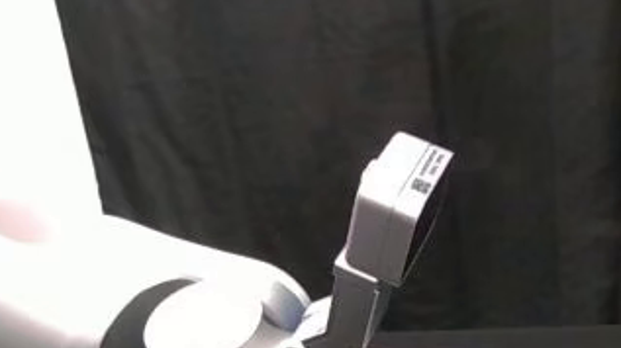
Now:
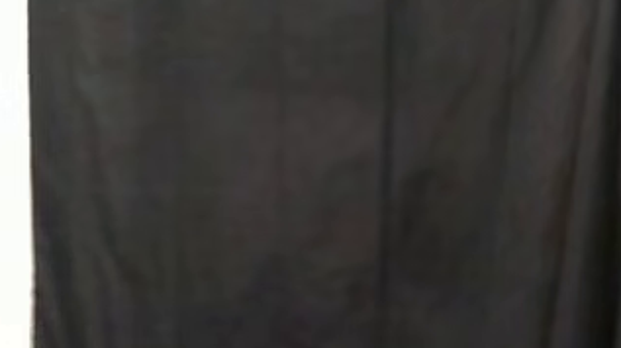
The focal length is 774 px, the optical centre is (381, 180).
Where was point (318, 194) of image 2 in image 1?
[360, 42]
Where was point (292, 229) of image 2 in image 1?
[340, 84]
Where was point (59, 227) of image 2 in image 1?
[111, 123]
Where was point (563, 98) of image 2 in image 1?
out of view
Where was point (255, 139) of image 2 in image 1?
out of view
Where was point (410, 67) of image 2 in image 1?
out of view
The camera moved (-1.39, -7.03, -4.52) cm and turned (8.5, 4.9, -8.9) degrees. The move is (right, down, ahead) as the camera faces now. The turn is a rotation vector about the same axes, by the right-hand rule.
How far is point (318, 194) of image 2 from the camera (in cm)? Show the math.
Match in image 1: (360, 42)
Lens distortion: small
Corrected for the turn = (360, 42) rotated by (-8.5, -4.9, 8.9) degrees = (307, 151)
Disparity in y = 151 - 194 = -43 px
Pixels from centre = 151 - 180 = -29 px
Depth = (focal length · move down - pixels from centre · move ahead) / disparity = (774 · (-7.03) - (-29) · (-4.52)) / (-43) = (-5441.22 - 131.08) / (-43) = -5572.3 / (-43) = 129.6 cm
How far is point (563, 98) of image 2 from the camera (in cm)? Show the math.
Match in image 1: out of view, so can't triangulate
Depth ≈ 110.5 cm
